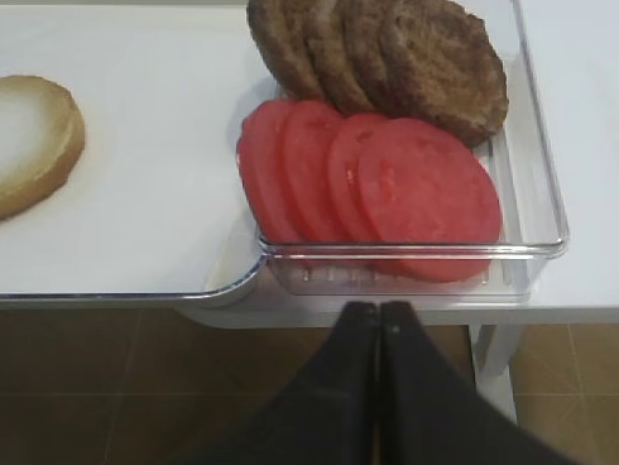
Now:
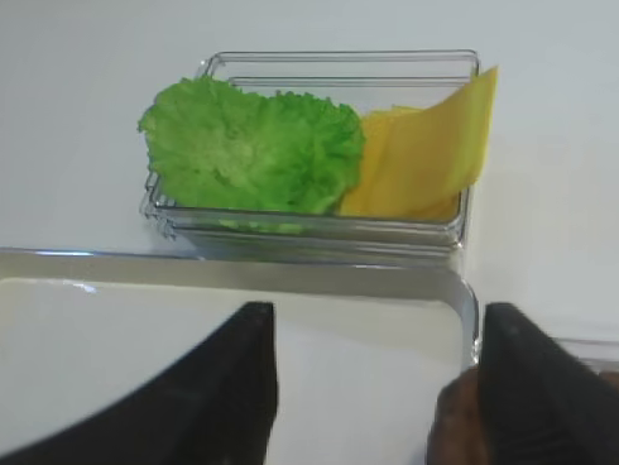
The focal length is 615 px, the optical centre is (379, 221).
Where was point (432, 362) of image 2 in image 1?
hidden
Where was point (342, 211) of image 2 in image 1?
out of view
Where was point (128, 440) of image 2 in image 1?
on the gripper
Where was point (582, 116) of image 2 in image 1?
out of view
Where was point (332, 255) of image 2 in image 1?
out of view
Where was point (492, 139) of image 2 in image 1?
out of view
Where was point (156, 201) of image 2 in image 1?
out of view
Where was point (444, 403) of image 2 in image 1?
out of view
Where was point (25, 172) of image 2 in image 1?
out of view
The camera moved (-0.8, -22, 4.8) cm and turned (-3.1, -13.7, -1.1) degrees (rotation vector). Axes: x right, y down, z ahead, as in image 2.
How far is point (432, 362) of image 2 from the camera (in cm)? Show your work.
Match in image 1: hidden, so can't triangulate
Depth by eye: about 35.6 cm
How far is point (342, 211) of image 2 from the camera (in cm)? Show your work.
Match in image 1: out of view, so can't triangulate
Depth by eye: about 38.5 cm
